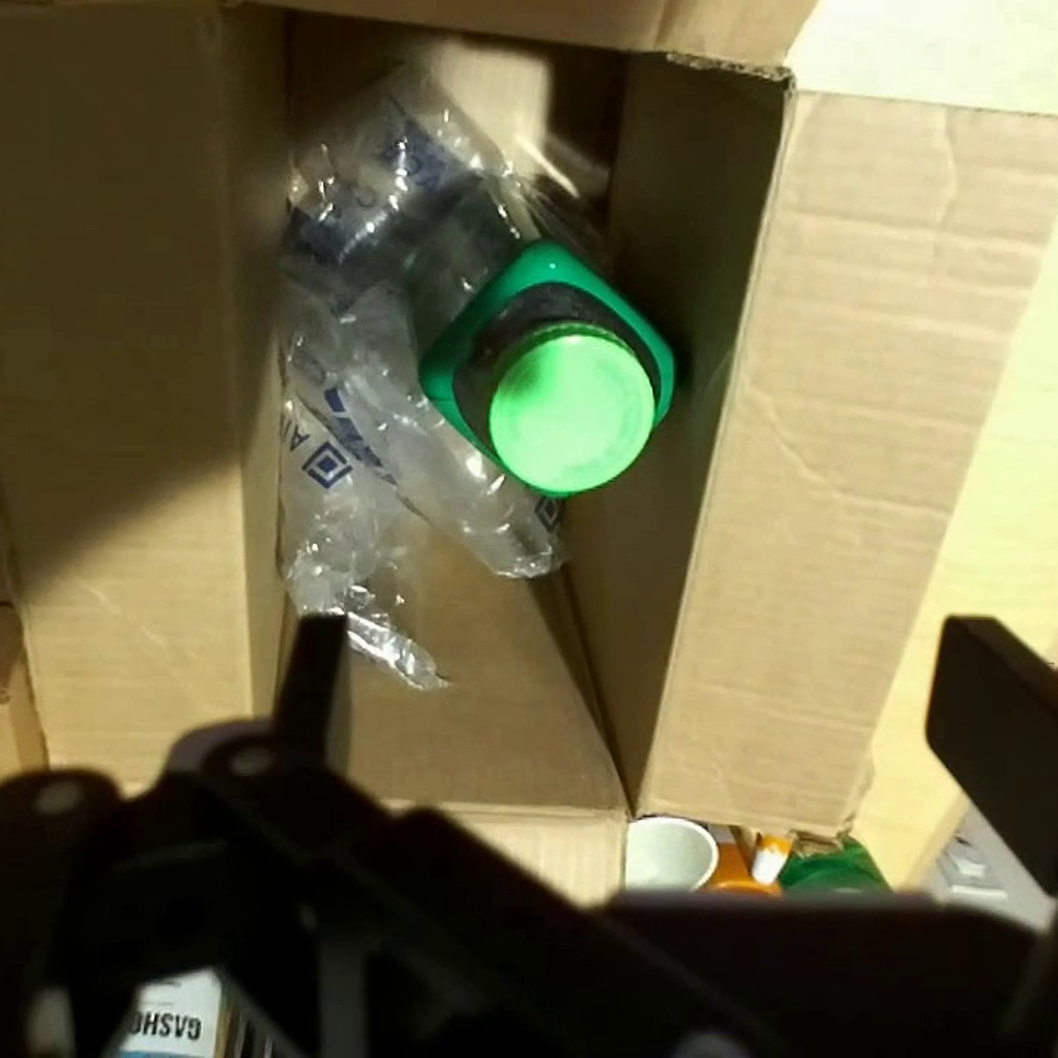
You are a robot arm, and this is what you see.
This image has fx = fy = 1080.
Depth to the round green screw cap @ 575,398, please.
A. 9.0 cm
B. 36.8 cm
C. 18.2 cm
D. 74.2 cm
B. 36.8 cm
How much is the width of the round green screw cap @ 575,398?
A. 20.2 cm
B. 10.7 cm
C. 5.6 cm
C. 5.6 cm
